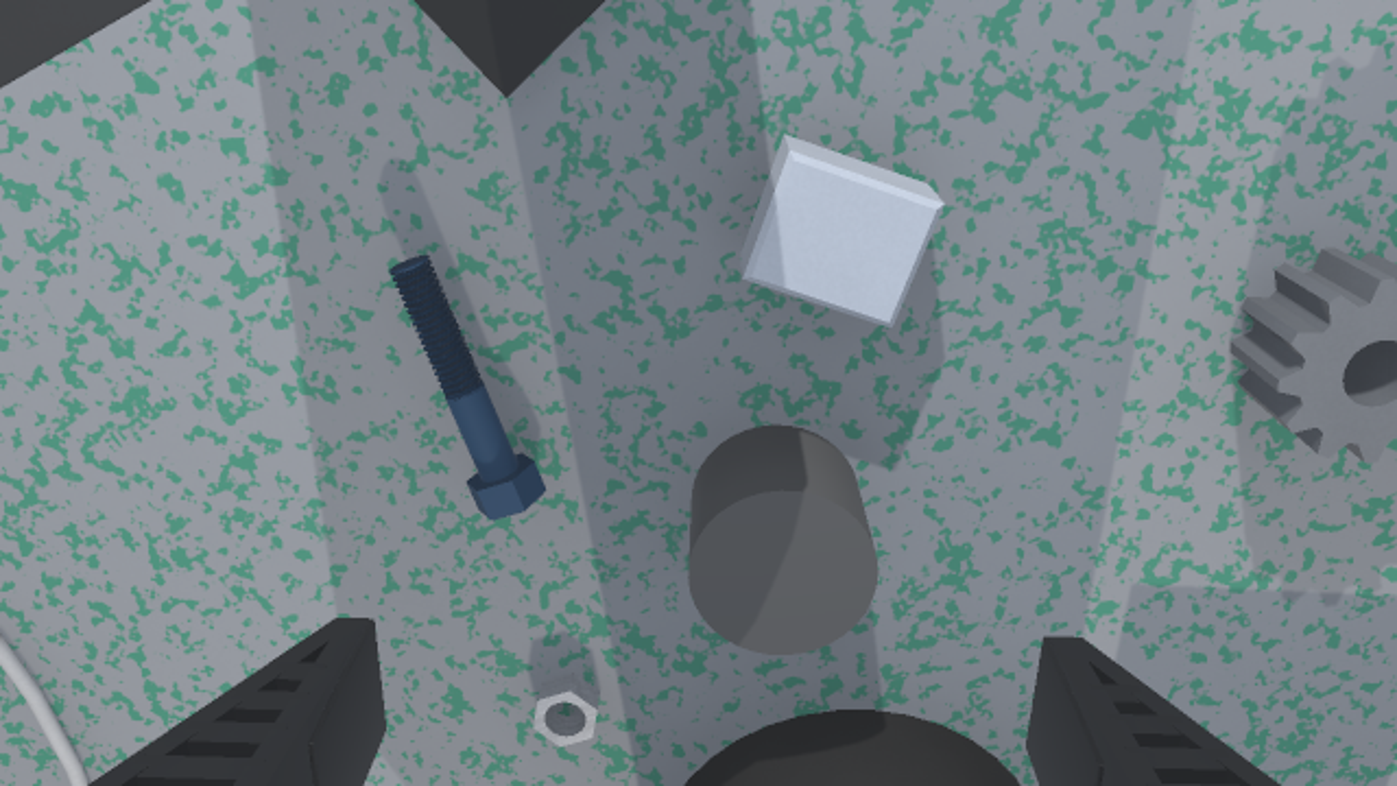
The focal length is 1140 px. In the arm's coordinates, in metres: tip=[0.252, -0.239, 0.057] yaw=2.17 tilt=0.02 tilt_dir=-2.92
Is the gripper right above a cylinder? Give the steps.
Cylinder: at (780, 542)
Where the gripper would land: (709, 435)
Error right in the picture ≈ 0.012 m
Error up in the picture ≈ -0.007 m
Picture right, in the arm's axes = (cos(yaw), sin(yaw)) = (cos(2.17), sin(2.17)) = (-0.564, 0.826)
Picture up, in the arm's axes = (-sin(yaw), cos(yaw)) = (-0.826, -0.564)
Move = error right × picture right + error up × picture up = 0.012 × (-0.564, 0.826) + (-0.007) × (-0.826, -0.564) = (-0.001, 0.014) m
New position = tip + move = (0.252, -0.239) + (-0.001, 0.014) = (0.251, -0.225) m
Distance to move = √((-0.001)² + 0.014²) = 0.014 m
Lined up (within 0.02 m)? 0.014 < 0.02, so yes
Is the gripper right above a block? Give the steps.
Block: at (839, 232)
Where the gripper would land: (709, 435)
Error right in the picture ≈ 0.021 m
Error up in the picture ≈ 0.046 m
Picture right, in the arm's axes = (cos(yaw), sin(yaw)) = (cos(2.17), sin(2.17)) = (-0.564, 0.826)
Picture up, in the arm's axes = (-sin(yaw), cos(yaw)) = (-0.826, -0.564)
Move = error right × picture right + error up × picture up = 0.021 × (-0.564, 0.826) + 0.046 × (-0.826, -0.564) = (-0.050, -0.009) m
New position = tip + move = (0.252, -0.239) + (-0.050, -0.009) = (0.202, -0.248) m
Distance to move = √((-0.050)² + (-0.009)²) = 0.051 m
Lined up (within 0.02 m)? 0.051 ≥ 0.02, so no
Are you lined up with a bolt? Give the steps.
Bolt: at (468, 396)
Where the gripper would land: (709, 435)
Error right in the picture ≈ -0.045 m
Error up in the picture ≈ 0.012 m
Picture right, in the arm's axes = (cos(yaw), sin(yaw)) = (cos(2.17), sin(2.17)) = (-0.564, 0.826)
Picture up, in the arm's axes = (-sin(yaw), cos(yaw)) = (-0.826, -0.564)
Move = error right × picture right + error up × picture up = -0.045 × (-0.564, 0.826) + 0.012 × (-0.826, -0.564) = (0.015, -0.044) m
New position = tip + move = (0.252, -0.239) + (0.015, -0.044) = (0.267, -0.283) m
Distance to move = √(0.015² + (-0.044)²) = 0.046 m
Lined up (within 0.02 m)? 0.046 ≥ 0.02, so no
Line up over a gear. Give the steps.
Gear: at (1317, 350)
Where the gripper would land: (709, 435)
Error right in the picture ≈ 0.103 m
Error up in the picture ≈ 0.029 m
Picture right, in the arm's axes = (cos(yaw), sin(yaw)) = (cos(2.17), sin(2.17)) = (-0.564, 0.826)
Picture up, in the arm's axes = (-sin(yaw), cos(yaw)) = (-0.826, -0.564)
Move = error right × picture right + error up × picture up = 0.103 × (-0.564, 0.826) + 0.029 × (-0.826, -0.564) = (-0.082, 0.069) m
New position = tip + move = (0.252, -0.239) + (-0.082, 0.069) = (0.170, -0.170) m
Distance to move = √((-0.082)² + 0.069²) = 0.107 m
Lined up to begin with (within 0.02 m)? 0.107 ≥ 0.02, so no
